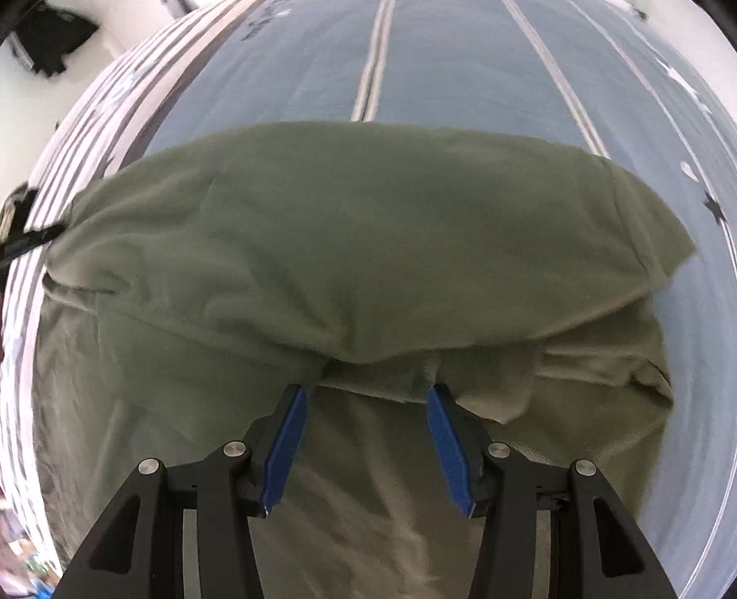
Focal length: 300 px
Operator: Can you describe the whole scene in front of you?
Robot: A piece of olive green fabric lies loosely folded and rumpled on a bluish-grey surface with pale stripes and a few star shapes. The black fingers of the gripper, with blue pads at their tips, reach in from the bottom over the fabric. Some dark items are partly visible at the left edge.
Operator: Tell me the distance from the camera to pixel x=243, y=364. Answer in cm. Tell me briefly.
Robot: By my estimate, pixel x=243, y=364 is 11.7 centimetres from the camera.
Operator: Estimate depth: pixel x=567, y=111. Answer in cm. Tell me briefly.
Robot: The distance from the camera to pixel x=567, y=111 is 16.4 centimetres.
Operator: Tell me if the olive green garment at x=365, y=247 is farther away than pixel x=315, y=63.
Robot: No
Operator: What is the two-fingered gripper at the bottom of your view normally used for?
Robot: It is used for grasping, holding and moving objects.
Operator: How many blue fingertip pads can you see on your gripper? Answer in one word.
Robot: Two
